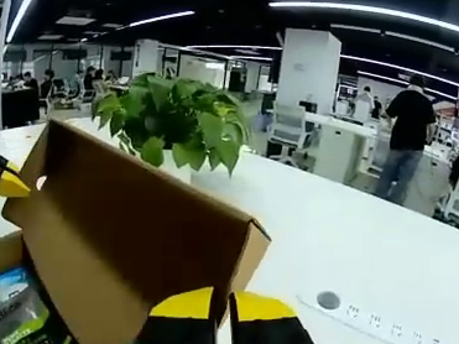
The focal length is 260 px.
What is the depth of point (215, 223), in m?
0.128
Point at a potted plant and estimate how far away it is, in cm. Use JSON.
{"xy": [189, 118], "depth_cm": 54.3}
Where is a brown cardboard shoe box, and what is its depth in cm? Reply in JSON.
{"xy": [95, 236], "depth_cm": 20.1}
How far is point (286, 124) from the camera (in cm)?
319.1
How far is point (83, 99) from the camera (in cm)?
510.1
